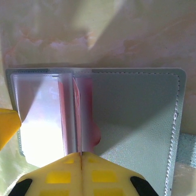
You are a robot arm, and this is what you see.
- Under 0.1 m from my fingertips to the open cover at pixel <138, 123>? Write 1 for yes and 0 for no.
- 1
